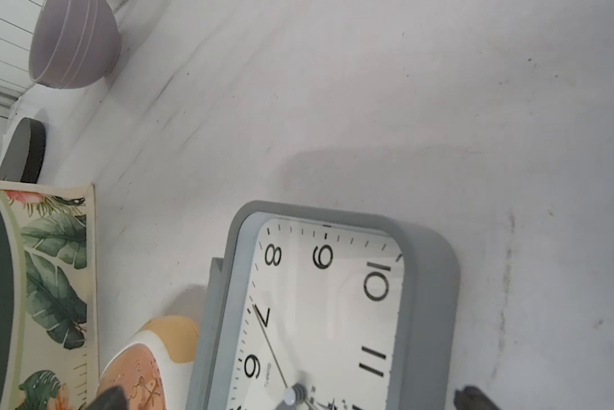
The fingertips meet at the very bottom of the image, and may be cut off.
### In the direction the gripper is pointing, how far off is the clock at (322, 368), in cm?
About 4.5 centimetres, forward only.

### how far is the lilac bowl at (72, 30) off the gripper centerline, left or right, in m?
Around 0.214 metres left.

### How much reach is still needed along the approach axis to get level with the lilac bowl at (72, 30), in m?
0.323 metres ahead.

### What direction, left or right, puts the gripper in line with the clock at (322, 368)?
Confirmed: right.

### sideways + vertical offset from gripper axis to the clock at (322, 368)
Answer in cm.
Go 1.1 centimetres right and 4.1 centimetres down.

